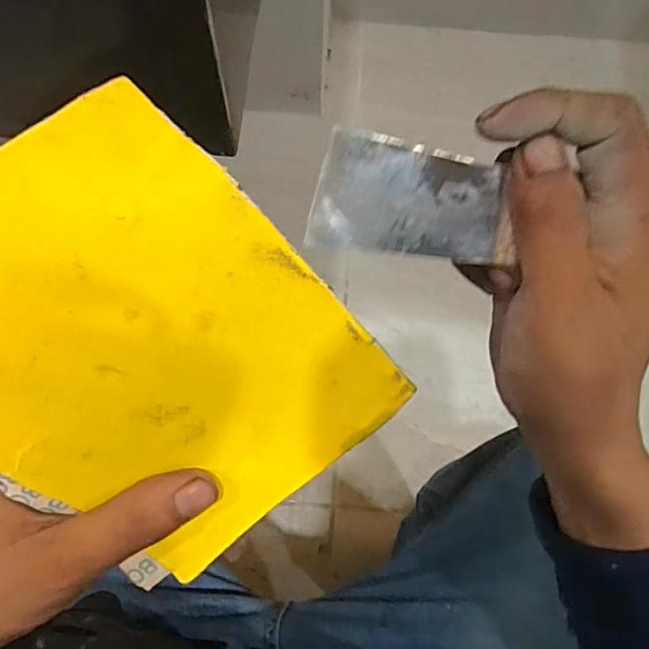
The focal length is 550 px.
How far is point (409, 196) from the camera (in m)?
0.192
